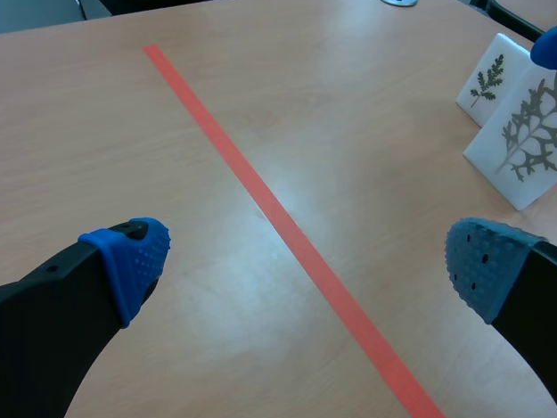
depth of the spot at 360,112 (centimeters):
42
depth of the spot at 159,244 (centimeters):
10
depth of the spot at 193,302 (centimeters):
26
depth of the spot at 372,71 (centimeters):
48
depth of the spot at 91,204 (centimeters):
30
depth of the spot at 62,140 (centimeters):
34
